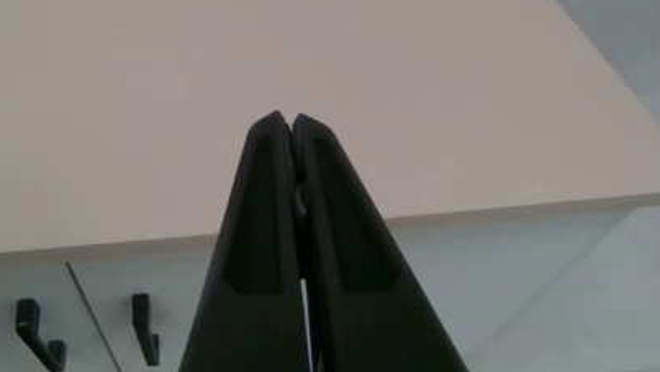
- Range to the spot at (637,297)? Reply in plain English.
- The spot at (637,297) has a depth from the camera of 118.9 centimeters.
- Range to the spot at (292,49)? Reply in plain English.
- The spot at (292,49) has a depth from the camera of 42.0 centimeters.
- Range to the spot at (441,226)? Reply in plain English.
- The spot at (441,226) has a depth from the camera of 36.2 centimeters.
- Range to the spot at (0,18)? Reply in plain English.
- The spot at (0,18) has a depth from the camera of 38.5 centimeters.
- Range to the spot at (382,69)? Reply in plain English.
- The spot at (382,69) has a depth from the camera of 42.3 centimeters.
